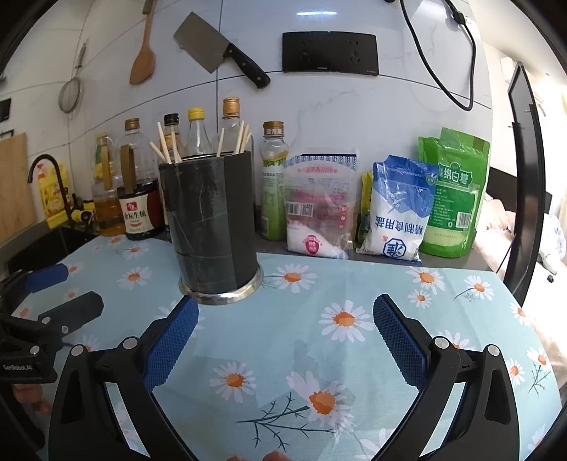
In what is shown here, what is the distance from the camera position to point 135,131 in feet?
1.108

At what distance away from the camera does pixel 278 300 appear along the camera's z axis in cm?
25.2

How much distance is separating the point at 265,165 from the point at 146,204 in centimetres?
25.7

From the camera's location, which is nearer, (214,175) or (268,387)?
(268,387)

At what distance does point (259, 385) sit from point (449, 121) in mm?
489

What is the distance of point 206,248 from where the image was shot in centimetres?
21.8

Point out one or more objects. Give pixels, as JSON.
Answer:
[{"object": "cleaver", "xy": [216, 50]}, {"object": "wooden spatula", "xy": [144, 57]}, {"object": "small strainer", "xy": [71, 92]}]

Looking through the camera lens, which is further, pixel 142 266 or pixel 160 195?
pixel 160 195

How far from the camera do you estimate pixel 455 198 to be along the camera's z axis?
294 mm

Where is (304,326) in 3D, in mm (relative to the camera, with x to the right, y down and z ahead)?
(23, 94, 215)

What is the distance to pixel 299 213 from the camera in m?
0.333

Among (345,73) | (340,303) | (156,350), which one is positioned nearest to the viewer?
(156,350)

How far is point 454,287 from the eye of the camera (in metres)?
0.246

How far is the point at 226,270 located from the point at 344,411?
0.186m

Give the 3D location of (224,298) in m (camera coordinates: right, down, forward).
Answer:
(-0.070, 0.073, 0.245)

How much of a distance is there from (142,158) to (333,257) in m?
0.422

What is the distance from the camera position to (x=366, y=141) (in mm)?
342

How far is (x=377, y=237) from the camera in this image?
1.049 ft
